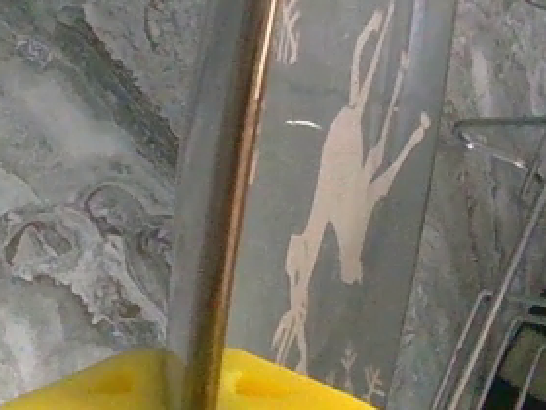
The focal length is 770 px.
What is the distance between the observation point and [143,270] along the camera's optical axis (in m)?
0.24

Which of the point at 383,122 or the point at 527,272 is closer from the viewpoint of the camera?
the point at 383,122

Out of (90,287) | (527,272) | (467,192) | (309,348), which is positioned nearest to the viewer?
(309,348)

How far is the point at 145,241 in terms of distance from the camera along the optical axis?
238mm

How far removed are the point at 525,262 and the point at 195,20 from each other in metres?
0.22

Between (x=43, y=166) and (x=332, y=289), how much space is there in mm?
89

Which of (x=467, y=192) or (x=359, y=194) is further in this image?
(x=467, y=192)

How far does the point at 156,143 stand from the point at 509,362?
0.700ft

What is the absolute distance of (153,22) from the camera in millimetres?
229

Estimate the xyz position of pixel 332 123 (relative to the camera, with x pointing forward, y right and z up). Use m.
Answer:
(0.159, 0.012, 0.017)

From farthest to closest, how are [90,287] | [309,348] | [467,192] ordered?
[467,192] → [90,287] → [309,348]

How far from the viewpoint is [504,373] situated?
37.0 cm

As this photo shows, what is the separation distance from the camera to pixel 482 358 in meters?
0.37

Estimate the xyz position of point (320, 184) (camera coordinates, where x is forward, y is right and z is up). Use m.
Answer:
(0.162, 0.010, 0.005)

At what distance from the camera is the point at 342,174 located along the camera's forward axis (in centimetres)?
17.1

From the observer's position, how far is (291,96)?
0.458 feet

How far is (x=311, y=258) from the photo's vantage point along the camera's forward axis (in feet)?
0.54

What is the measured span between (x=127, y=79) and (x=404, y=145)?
0.08 metres

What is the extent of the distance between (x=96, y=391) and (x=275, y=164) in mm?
69

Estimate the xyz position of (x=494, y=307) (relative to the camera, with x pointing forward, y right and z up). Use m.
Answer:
(0.358, 0.096, -0.043)

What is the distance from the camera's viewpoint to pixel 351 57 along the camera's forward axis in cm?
15.9

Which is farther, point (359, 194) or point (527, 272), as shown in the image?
point (527, 272)

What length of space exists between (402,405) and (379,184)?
16.5cm
